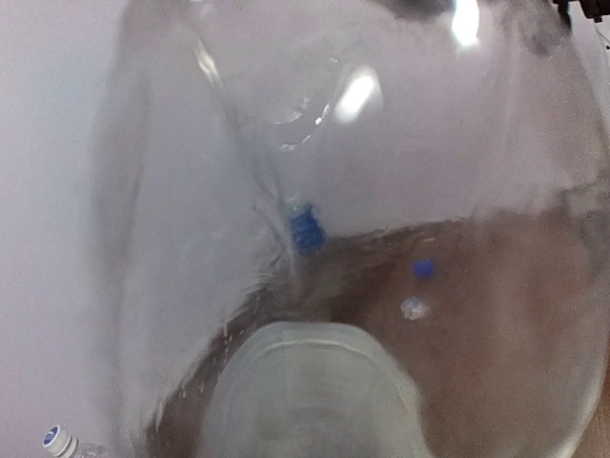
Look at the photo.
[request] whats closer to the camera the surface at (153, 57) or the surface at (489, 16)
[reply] The surface at (489, 16).
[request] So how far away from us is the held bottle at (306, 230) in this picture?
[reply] 544 millimeters.
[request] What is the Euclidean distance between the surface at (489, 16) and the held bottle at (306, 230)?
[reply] 523 millimeters.
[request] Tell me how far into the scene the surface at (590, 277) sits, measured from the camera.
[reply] 339 millimeters.
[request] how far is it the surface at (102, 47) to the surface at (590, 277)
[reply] 951 millimeters.
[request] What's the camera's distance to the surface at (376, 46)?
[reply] 542 millimeters.
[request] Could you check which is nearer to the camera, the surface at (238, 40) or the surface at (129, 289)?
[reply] The surface at (129, 289).
